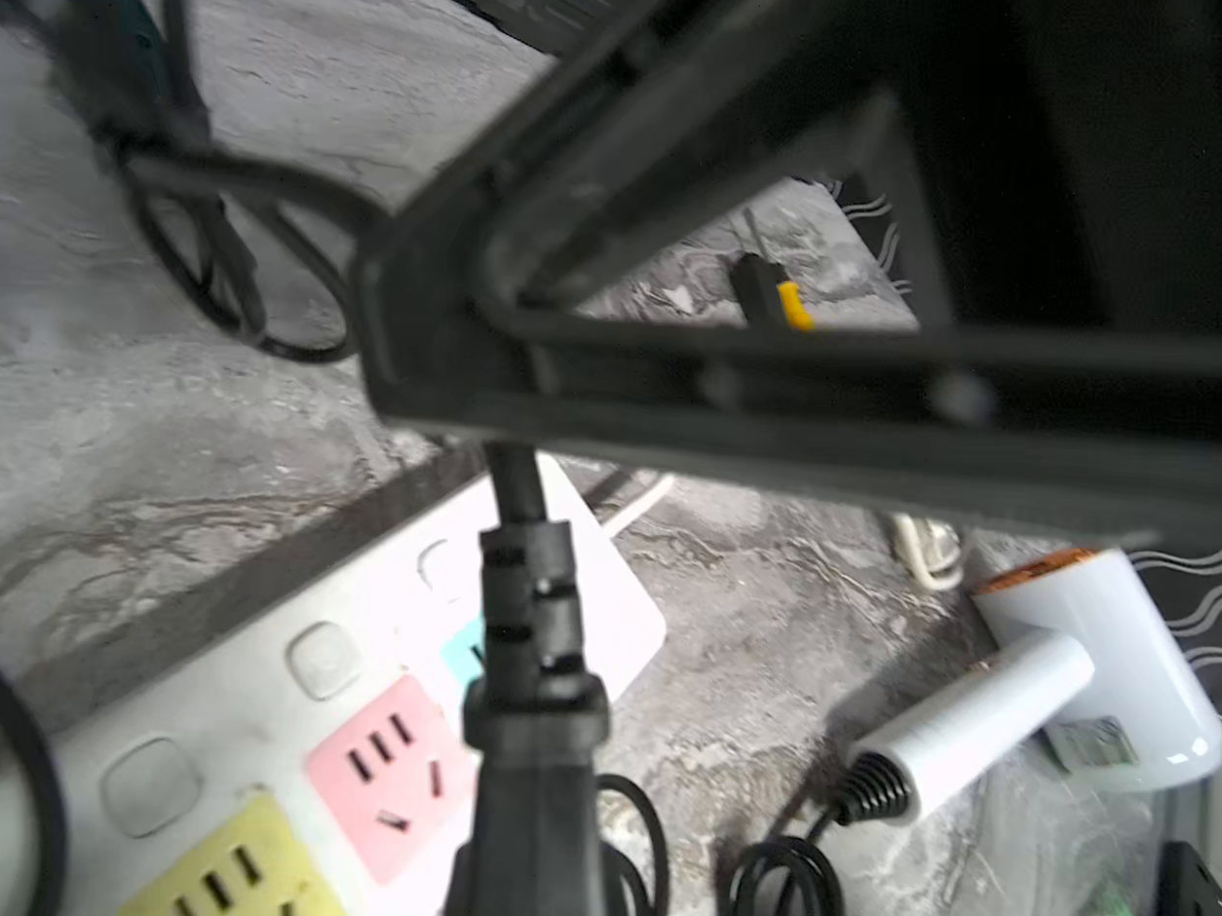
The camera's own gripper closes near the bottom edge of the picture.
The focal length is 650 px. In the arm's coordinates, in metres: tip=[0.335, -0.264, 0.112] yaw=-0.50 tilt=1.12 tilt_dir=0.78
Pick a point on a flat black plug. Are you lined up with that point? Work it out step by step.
Flat black plug: pixel (534, 829)
Going straight down, the gripper lands at: (381, 888)
Error right in the image ≈ -0.012 m, ignoring height (the point only appears right of the landing spot because of the viewpoint)
Error up in the image ≈ 0.001 m
Image right, in the arm's axes = (cos(yaw), sin(yaw)) = (cos(-0.50), sin(-0.50)) = (0.878, -0.479)
Image up, in the arm's axes = (-sin(yaw), cos(yaw)) = (0.479, 0.878)
Move = error right × image right + error up × image up = -0.012 × (0.878, -0.479) + 0.001 × (0.479, 0.878) = (-0.010, 0.007) m
Goal = tip + move = (0.335, -0.264) + (-0.010, 0.007) = (0.325, -0.257) m
Distance to move = √((-0.010)² + 0.007²) = 0.012 m
Lined up (within 0.02 m)? 0.012 < 0.02, so yes
